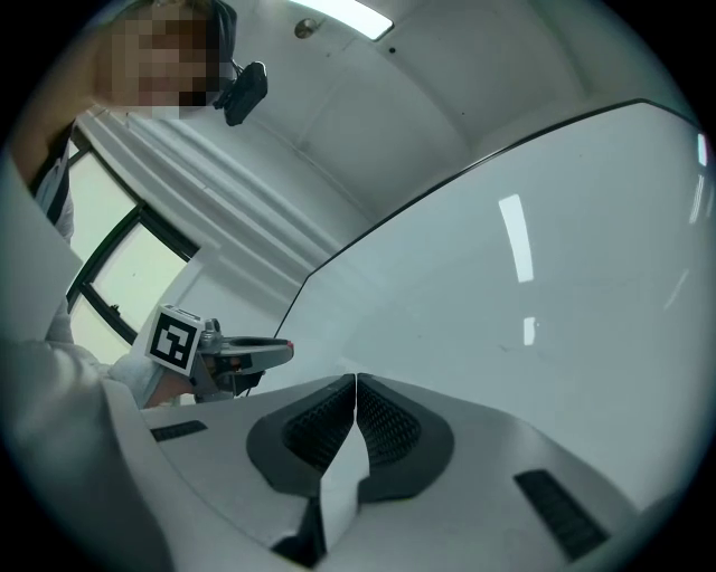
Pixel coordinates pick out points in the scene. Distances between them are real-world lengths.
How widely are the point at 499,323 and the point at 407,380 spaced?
3.64 inches

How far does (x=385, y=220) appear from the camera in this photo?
0.43 meters

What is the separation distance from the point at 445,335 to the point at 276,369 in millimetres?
435

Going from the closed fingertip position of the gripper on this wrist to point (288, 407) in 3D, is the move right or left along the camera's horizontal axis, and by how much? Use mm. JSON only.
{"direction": "left", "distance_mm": 24}

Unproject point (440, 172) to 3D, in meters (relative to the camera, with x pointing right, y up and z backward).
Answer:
(0.892, 1.254, -1.508)

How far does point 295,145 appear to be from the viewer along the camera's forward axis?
1605 millimetres

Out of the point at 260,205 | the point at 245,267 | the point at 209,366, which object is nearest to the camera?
the point at 209,366

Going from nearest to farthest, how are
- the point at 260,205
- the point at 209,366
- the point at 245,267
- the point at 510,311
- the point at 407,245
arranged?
1. the point at 510,311
2. the point at 209,366
3. the point at 407,245
4. the point at 260,205
5. the point at 245,267

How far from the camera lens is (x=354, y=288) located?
0.34m

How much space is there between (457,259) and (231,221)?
5.016ft

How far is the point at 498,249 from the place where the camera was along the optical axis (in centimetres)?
14.1

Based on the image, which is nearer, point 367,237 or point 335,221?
point 367,237

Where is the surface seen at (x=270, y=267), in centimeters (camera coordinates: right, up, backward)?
(-69.7, 16.8, -126.0)

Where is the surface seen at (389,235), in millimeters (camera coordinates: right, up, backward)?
(72, 119, -362)

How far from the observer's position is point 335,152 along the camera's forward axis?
1.61m

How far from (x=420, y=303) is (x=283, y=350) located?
193 millimetres

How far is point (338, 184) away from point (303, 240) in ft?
4.10

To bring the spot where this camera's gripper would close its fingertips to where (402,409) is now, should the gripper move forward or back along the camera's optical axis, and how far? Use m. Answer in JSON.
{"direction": "back", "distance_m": 0.042}

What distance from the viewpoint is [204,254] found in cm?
95.9

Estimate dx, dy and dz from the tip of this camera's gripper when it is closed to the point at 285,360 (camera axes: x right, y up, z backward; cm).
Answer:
(-9.6, -5.1, -11.6)

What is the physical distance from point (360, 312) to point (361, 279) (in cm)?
8.6

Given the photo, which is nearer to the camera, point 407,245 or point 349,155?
point 407,245

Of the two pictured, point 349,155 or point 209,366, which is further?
point 349,155

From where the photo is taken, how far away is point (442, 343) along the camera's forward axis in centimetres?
13.8

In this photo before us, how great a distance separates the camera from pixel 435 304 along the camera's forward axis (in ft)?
0.55

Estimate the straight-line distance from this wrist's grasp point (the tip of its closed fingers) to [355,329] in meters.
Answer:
0.15

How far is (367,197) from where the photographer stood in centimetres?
197.0
